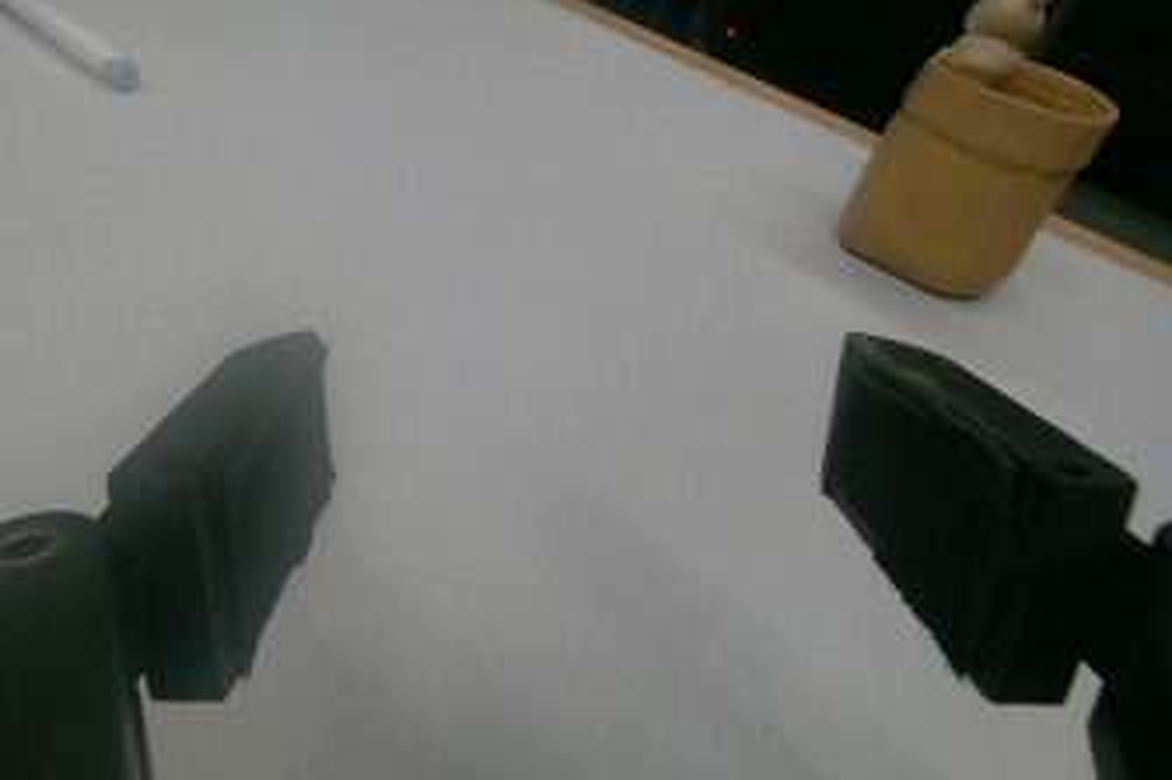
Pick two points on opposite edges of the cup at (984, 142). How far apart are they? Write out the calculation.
True span: about 6.9 cm
Edge pixels: (907, 88), (1062, 196)
Apparent span = sqrt((1062 - 907)^2 + (196 - 88)^2) = 189 px
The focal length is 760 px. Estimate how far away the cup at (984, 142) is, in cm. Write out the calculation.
Distance = focal length * true span / apparent span = 760 * 6.9 / 189 = 27.7 cm
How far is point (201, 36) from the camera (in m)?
0.357
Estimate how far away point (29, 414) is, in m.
0.174
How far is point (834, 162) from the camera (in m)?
0.397
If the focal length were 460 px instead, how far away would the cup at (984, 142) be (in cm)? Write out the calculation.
Distance = focal length * true span / apparent span = 460 * 6.9 / 189 = 16.8 cm
